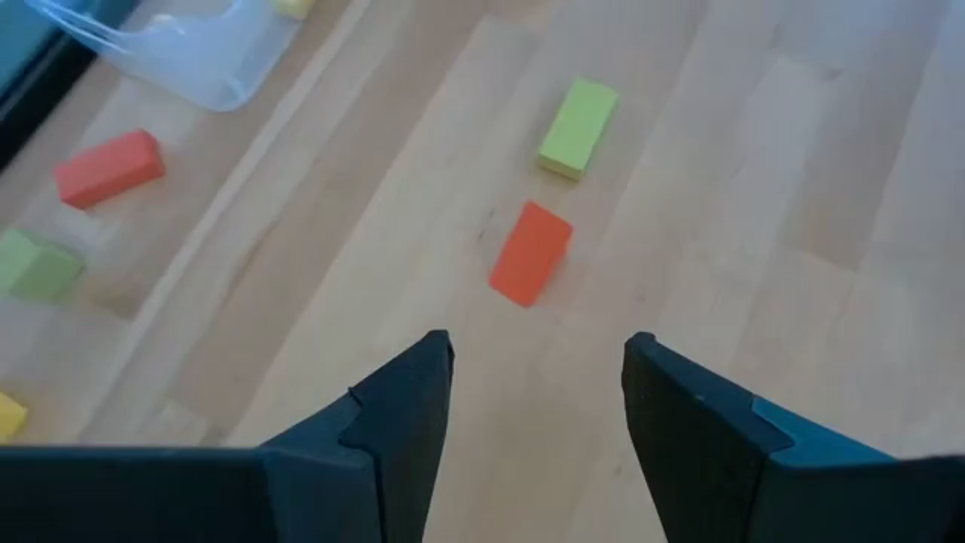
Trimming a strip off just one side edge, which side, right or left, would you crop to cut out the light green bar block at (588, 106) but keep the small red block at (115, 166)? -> right
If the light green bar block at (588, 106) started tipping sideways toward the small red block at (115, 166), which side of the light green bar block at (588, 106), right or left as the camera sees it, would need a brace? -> left
